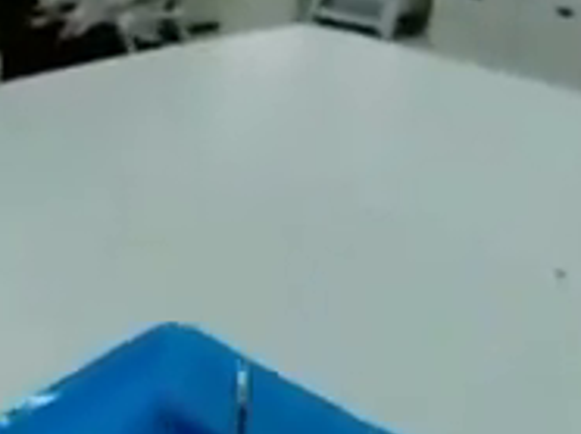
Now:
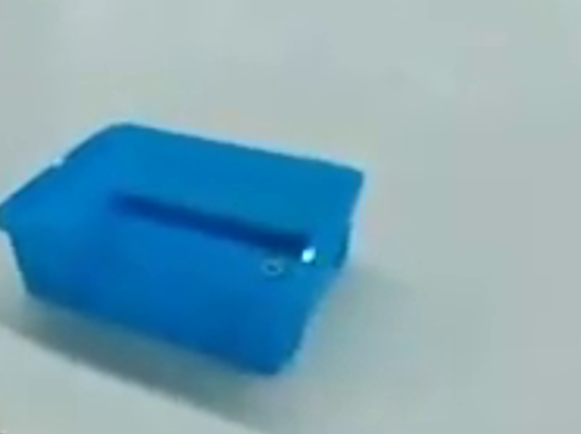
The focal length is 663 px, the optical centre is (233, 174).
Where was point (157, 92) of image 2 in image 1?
[261, 243]
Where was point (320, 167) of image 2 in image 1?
out of view
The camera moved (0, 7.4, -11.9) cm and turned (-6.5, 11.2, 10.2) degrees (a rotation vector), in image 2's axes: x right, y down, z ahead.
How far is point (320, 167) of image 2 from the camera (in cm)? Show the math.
Same point in image 1: out of view, so can't triangulate
Estimated depth ≈ 36.0 cm
